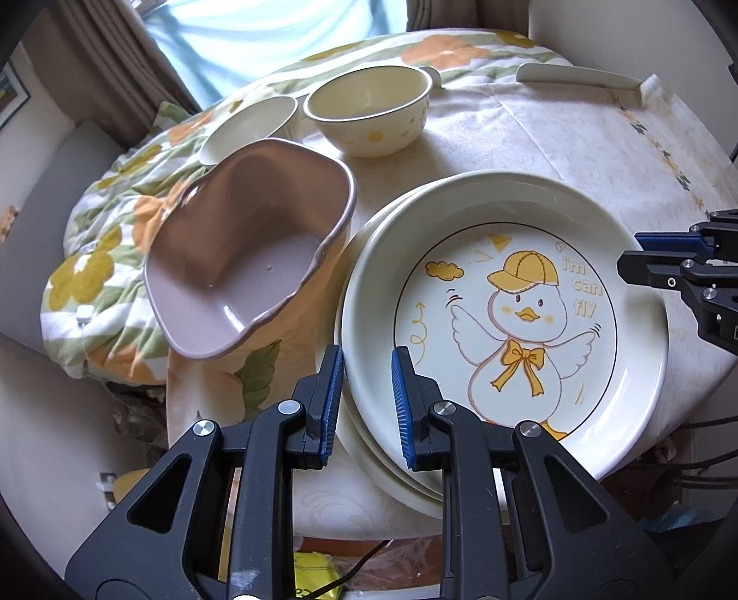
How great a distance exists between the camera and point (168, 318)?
0.468ft

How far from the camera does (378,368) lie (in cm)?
12.4

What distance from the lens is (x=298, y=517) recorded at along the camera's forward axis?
4.96 inches

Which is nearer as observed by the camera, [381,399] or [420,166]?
[381,399]

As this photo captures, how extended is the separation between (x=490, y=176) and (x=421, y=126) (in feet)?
0.342

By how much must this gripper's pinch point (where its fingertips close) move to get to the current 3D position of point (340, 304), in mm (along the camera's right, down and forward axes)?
(-14, -25, 6)

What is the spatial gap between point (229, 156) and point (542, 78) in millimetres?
370

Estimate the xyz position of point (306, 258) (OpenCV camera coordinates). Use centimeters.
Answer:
(-4.6, -1.8, 20.4)

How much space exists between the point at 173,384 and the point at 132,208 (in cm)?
73.4

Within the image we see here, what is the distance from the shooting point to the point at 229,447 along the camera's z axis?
63 mm

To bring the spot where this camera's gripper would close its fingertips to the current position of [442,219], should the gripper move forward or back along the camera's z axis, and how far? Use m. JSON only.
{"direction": "forward", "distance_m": 0.023}

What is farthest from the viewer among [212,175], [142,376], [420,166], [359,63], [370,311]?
[359,63]

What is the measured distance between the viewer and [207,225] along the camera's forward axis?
202 millimetres

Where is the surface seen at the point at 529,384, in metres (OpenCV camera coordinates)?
(0.077, 0.049, 0.117)

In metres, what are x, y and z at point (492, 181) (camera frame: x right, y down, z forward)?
(0.070, -0.058, 0.144)

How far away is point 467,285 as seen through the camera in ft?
0.477

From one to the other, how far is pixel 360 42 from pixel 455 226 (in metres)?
1.049

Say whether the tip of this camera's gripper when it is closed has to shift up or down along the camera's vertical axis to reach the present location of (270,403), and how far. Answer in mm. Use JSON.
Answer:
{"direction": "down", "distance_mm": 41}

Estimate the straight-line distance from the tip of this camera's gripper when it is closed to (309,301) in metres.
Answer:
0.044

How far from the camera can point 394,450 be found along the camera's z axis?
0.310 ft

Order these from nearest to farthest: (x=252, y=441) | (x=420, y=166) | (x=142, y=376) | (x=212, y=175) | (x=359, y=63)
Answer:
(x=252, y=441) < (x=212, y=175) < (x=420, y=166) < (x=142, y=376) < (x=359, y=63)

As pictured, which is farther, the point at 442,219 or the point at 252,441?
the point at 442,219

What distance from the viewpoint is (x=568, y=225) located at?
13.7 centimetres

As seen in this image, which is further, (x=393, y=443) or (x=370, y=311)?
(x=370, y=311)

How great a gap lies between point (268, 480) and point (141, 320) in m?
0.625

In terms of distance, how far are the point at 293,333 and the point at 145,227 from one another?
717 mm

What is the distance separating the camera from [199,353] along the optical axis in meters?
0.120
